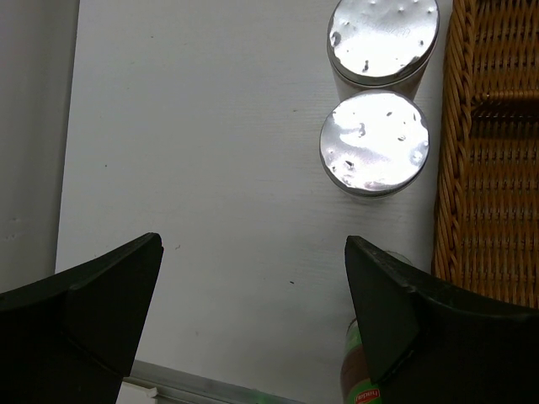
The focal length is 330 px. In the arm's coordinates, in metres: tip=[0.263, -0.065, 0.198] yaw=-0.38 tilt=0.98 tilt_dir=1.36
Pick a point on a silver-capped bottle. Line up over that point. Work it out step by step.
Silver-capped bottle: at (381, 39)
Where the gripper would land: (307, 235)
Offset right in the image ~ 0.062 m
Offset up in the image ~ 0.107 m
Image right, in the arm's axes = (cos(yaw), sin(yaw)) = (cos(-0.38), sin(-0.38)) = (0.929, -0.371)
Image up, in the arm's axes = (-sin(yaw), cos(yaw)) = (0.371, 0.929)
Move = offset right * image right + offset up * image up = 0.062 * (0.929, -0.371) + 0.107 * (0.371, 0.929) = (0.097, 0.076) m
New position = tip + move = (0.263, -0.065) + (0.097, 0.076) = (0.360, 0.011) m
Length of the move = sqrt(0.097**2 + 0.076**2) = 0.123 m
Already lined up (within 0.02 m)? 0.123 >= 0.02, so no
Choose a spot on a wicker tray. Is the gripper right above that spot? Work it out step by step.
Wicker tray: at (487, 201)
Where the gripper would land: (307, 235)
Offset right in the image ~ 0.157 m
Offset up in the image ~ 0.029 m
Image right, in the arm's axes = (cos(yaw), sin(yaw)) = (cos(-0.38), sin(-0.38)) = (0.929, -0.371)
Image up, in the arm's axes = (-sin(yaw), cos(yaw)) = (0.371, 0.929)
Move = offset right * image right + offset up * image up = 0.157 * (0.929, -0.371) + 0.029 * (0.371, 0.929) = (0.157, -0.031) m
New position = tip + move = (0.263, -0.065) + (0.157, -0.031) = (0.420, -0.096) m
Length of the move = sqrt(0.157**2 + (-0.031)**2) = 0.160 m
Lined up (within 0.02 m)? 0.160 >= 0.02, so no
